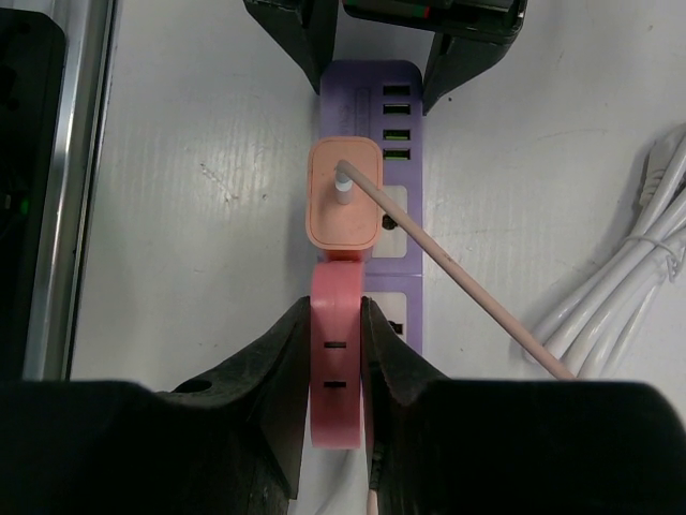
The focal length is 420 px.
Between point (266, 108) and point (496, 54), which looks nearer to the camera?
point (496, 54)

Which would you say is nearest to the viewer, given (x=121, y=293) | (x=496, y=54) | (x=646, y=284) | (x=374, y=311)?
(x=374, y=311)

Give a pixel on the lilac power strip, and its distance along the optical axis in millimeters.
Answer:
[403, 107], 201 millimeters

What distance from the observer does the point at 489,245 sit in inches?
9.01

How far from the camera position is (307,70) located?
0.192 metres

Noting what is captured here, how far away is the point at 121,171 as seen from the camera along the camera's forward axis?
0.224 metres

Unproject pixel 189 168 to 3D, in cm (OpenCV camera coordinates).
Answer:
(-8.7, -4.6, 22.5)

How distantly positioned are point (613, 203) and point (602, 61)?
8.2 centimetres

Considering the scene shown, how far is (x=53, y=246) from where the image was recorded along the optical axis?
21.7cm

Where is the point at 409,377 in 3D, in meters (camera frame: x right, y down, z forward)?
(0.011, 0.023, 0.081)

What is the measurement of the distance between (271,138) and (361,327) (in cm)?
13.9

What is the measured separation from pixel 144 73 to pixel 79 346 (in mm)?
149

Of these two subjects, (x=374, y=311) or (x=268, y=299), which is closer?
(x=374, y=311)

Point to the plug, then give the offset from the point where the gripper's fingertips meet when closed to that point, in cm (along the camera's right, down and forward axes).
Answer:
(343,209), offset (0.2, -3.5, 0.1)

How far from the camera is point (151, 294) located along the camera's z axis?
0.725ft

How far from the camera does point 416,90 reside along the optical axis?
20.0cm

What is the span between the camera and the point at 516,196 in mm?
231

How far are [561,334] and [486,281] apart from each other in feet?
0.154

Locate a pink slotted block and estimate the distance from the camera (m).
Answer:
[336, 413], 0.043 m

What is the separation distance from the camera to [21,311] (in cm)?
20.9
